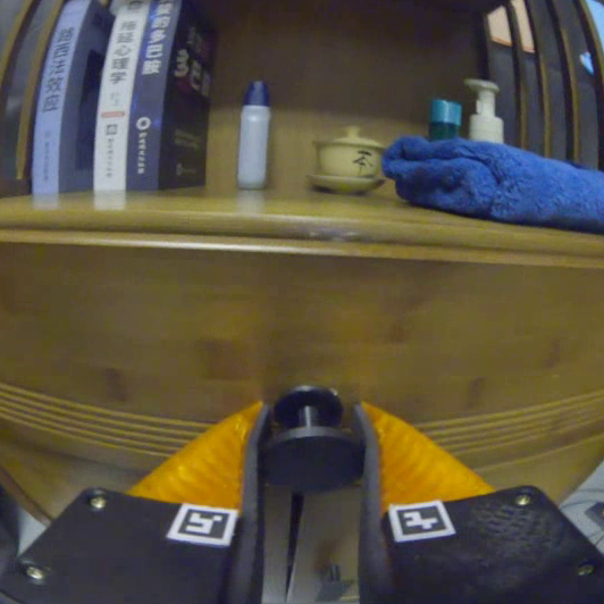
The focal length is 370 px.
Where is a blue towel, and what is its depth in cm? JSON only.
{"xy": [479, 179], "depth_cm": 19.1}
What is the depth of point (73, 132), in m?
0.275
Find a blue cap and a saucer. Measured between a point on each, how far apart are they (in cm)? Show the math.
Blue cap: pixel (444, 108), depth ≈ 38.5 cm
Saucer: pixel (347, 185), depth ≈ 36.8 cm
Difference across the image ≈ 17.4 cm
Depth difference = 38.5 - 36.8 = 1.7 cm
Straight-line distance = sqrt(difference across the image^2 + depth difference^2) = sqrt(17.4^2 + 1.7^2) = 17.5 cm
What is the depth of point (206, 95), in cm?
40.1
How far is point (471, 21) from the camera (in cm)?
41.7
